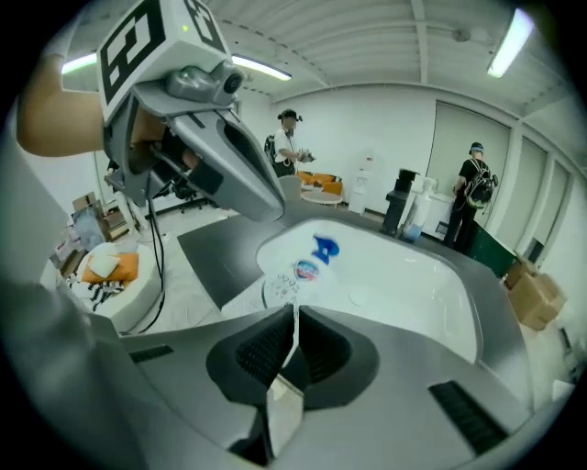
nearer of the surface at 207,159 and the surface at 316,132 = The surface at 207,159.
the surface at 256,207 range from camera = 0.3 ft.
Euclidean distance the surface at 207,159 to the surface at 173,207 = 13.1 ft.
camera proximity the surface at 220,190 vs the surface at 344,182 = The surface at 220,190.
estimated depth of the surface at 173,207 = 8.8 ft.
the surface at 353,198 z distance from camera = 9.7 ft.
